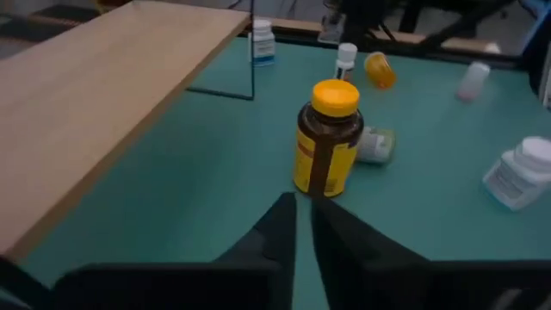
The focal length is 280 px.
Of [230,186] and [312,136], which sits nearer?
[312,136]

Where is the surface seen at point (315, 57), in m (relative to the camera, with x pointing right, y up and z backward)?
(0.085, 0.226, -0.627)

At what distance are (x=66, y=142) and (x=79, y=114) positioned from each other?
1.34 inches

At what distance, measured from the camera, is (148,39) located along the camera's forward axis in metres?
0.338

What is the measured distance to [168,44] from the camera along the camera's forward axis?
0.326 meters

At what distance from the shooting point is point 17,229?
15.4cm

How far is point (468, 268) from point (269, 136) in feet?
1.332

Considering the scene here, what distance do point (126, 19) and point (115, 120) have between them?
0.795ft

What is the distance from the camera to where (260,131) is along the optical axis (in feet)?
1.458

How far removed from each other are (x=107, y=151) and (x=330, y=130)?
193mm

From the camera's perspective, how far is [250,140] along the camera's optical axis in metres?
0.427

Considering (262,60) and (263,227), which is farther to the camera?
(262,60)

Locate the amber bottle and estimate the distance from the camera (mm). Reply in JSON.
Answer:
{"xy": [330, 141], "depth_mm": 279}

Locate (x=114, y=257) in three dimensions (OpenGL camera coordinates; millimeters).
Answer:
(-173, -106, -294)

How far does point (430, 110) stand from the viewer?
0.490m

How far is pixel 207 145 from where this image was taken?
1.376 feet

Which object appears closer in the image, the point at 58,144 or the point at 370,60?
the point at 58,144

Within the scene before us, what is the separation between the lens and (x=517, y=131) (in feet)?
1.480
